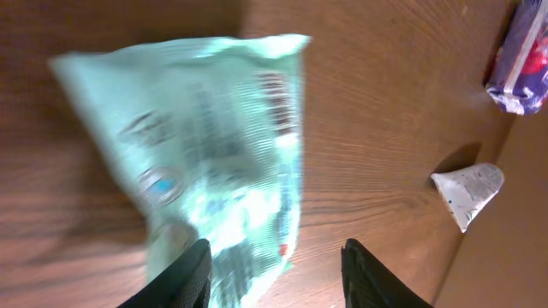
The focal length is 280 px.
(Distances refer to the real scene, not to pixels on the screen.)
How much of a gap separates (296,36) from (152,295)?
0.128 metres

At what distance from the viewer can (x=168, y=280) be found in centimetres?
6.6

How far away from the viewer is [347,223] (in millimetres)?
243

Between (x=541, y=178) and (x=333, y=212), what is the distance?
580 millimetres

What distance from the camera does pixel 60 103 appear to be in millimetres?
91

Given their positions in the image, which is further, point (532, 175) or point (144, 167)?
point (532, 175)

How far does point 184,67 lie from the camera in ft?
0.346

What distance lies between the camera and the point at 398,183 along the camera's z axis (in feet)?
0.945

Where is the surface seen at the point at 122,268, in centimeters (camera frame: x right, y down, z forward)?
(-6.6, 5.1, 12.2)

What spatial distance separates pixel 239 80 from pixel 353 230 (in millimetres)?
193

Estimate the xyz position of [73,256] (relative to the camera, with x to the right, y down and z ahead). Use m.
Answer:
(-0.078, 0.040, 0.108)

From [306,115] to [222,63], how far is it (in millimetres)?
71

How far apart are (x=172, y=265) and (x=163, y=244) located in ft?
0.168

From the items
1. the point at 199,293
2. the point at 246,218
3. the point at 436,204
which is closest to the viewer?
the point at 199,293

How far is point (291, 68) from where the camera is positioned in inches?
5.59

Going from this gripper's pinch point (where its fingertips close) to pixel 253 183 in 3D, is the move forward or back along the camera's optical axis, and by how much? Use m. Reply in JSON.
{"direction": "forward", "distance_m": 0.034}

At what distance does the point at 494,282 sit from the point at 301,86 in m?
0.699

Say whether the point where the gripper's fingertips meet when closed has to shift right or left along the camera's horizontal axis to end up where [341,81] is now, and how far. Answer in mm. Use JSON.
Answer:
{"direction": "right", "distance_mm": 45}

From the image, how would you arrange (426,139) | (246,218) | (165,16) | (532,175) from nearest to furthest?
(165,16)
(246,218)
(426,139)
(532,175)

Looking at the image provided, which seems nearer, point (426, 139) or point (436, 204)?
point (426, 139)

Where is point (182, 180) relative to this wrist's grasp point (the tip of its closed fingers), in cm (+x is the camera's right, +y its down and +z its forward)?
(-3.6, -2.4, 1.8)

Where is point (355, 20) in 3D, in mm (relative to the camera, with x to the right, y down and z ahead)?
(52, -82, 171)

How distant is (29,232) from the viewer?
0.096m

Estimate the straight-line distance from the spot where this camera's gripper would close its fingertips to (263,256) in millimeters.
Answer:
50

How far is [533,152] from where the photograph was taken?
1.816 ft

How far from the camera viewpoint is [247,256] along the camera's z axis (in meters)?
0.135

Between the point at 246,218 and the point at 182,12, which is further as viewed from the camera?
the point at 246,218
